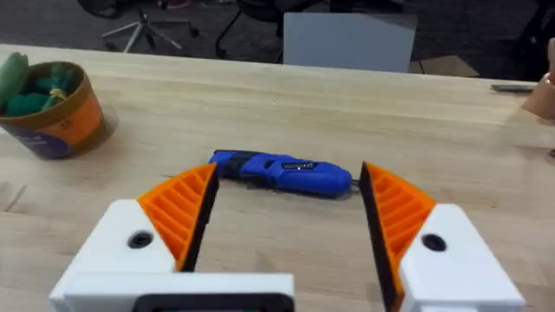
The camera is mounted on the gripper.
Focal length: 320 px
What's the depth of the surface at x=91, y=184 in this frame?
Answer:
About 52.2 centimeters
Is the surface at x=342, y=86 less than 90 centimeters away from where the picture was taken?
Answer:
Yes
Report the depth value at the surface at x=518, y=180.
Answer:
About 53.2 centimeters
